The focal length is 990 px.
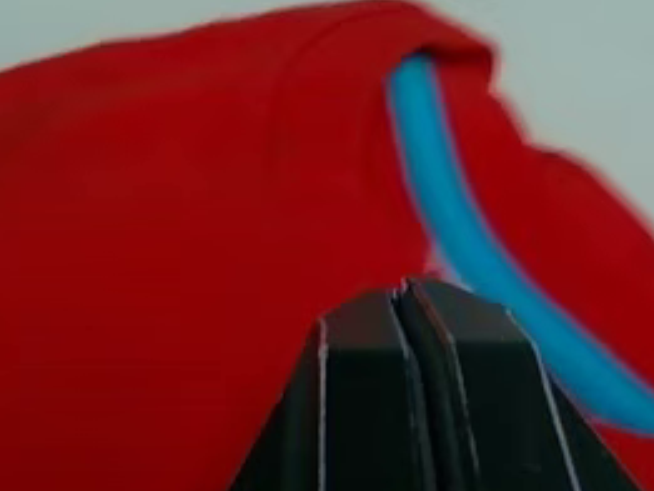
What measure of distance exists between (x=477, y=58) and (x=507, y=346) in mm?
144

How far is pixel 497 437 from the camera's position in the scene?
6.5 cm

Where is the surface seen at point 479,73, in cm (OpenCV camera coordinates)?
(3.2, -3.6, 20.6)

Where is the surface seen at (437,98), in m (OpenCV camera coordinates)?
(0.022, -0.029, 0.194)

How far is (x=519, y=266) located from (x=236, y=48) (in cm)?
7.0

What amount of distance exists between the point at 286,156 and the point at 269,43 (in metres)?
0.035

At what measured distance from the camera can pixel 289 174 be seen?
166 mm

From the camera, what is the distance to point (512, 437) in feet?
0.215

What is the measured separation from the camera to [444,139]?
18.6cm

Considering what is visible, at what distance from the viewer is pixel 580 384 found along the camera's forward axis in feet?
0.488

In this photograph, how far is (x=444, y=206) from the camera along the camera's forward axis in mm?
173

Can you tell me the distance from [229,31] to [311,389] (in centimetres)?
14.0

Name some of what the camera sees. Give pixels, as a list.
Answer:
- collar [502, 289]

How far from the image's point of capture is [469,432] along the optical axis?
65 mm

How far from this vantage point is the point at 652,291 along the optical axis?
0.171 m
